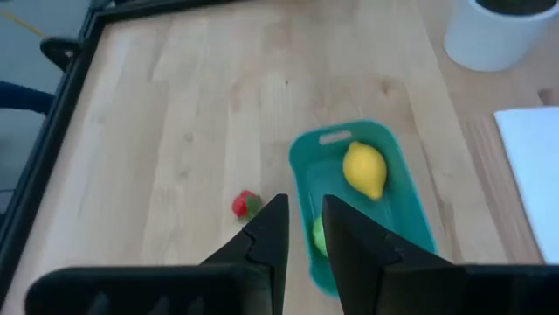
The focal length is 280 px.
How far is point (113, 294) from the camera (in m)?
0.036
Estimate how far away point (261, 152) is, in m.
0.355
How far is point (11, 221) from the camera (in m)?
0.353
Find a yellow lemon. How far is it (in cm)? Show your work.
Pixel: (363, 160)
Opposite edges: (343, 158), (385, 179)
Apparent size = sqrt((385 - 343)^2 + (179 - 158)^2) = 47 px
Real size: about 4.6 cm
Depth = focal length * real size / apparent size = 280 * 4.6 / 47 = 27.4 cm
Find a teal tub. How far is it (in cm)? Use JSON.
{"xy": [319, 148], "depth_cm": 30.6}
